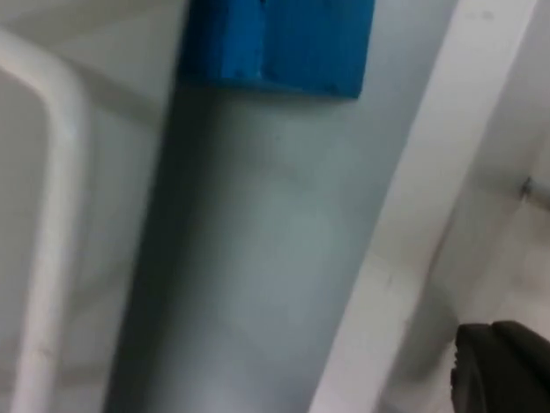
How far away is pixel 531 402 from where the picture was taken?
0.275 feet

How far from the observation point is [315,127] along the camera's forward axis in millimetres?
196

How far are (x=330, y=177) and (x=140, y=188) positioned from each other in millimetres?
87

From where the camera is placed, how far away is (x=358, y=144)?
18.5cm

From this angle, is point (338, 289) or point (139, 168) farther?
point (338, 289)

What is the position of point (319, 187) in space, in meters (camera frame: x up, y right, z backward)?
(0.007, 0.016, -0.196)

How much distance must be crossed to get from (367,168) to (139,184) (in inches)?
3.48

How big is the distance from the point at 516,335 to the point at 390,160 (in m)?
0.08

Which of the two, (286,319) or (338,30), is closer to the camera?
(338,30)

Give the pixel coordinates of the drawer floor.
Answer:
[257,259]

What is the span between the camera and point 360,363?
0.10 m

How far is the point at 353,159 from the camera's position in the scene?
0.19 m

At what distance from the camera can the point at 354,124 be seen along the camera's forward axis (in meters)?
0.19

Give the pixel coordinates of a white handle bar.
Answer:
(49,222)

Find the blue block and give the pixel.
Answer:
(274,38)

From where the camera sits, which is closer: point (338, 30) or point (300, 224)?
point (338, 30)

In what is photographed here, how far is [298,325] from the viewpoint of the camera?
20.4 centimetres

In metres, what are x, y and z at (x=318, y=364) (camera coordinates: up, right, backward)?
(-0.059, 0.016, -0.199)

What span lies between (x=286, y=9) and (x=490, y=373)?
95 millimetres

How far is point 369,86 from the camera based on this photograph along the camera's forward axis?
0.595 feet
